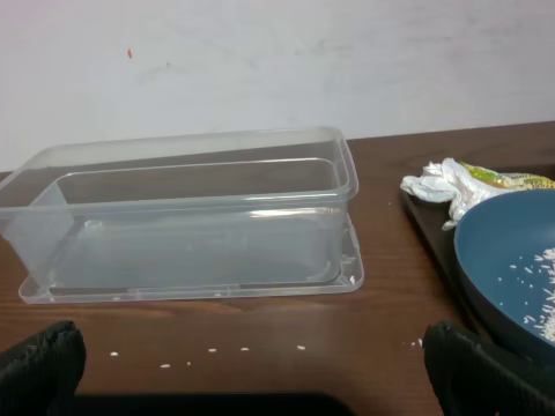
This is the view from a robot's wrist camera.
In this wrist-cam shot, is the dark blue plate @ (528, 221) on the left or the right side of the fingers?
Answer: right
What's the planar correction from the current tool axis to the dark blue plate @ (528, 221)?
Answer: right: 249 mm; down: 85 mm
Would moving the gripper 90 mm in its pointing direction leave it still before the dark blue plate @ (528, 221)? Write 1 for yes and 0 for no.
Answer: 1
